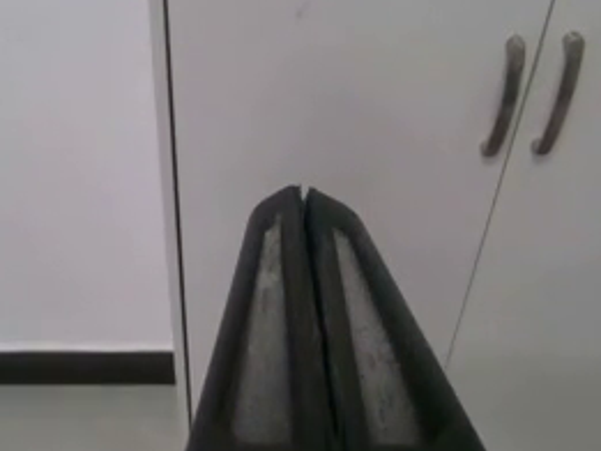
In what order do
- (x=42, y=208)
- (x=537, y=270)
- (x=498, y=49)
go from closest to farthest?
(x=498, y=49) → (x=537, y=270) → (x=42, y=208)

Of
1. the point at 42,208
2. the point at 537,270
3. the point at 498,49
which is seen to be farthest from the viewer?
the point at 42,208

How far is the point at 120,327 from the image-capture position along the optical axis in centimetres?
111.6

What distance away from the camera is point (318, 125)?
22.25 inches

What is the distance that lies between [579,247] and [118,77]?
516 mm

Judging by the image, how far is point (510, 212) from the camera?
64.6 centimetres

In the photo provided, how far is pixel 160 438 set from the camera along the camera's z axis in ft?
3.681

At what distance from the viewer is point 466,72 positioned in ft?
1.808

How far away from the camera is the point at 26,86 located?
33.45 inches

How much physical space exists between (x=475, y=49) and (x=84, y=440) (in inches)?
33.43

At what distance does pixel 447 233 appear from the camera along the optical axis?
0.653m

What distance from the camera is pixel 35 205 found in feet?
3.149

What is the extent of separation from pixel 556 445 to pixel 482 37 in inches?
21.64

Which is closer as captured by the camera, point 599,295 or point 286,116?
point 286,116

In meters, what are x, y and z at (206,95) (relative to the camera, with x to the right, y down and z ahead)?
(-0.068, -0.091, 0.536)

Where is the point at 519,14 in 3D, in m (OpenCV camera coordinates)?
(0.145, -0.141, 0.527)

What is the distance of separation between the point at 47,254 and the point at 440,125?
0.636 metres

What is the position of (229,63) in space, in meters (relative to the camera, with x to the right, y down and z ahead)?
(-0.050, -0.111, 0.522)

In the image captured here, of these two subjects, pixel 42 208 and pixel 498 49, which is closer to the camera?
pixel 498 49

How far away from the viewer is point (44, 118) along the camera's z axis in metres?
0.878

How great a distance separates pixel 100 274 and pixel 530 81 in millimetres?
681

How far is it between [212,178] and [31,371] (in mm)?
717

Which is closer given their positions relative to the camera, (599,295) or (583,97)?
(583,97)
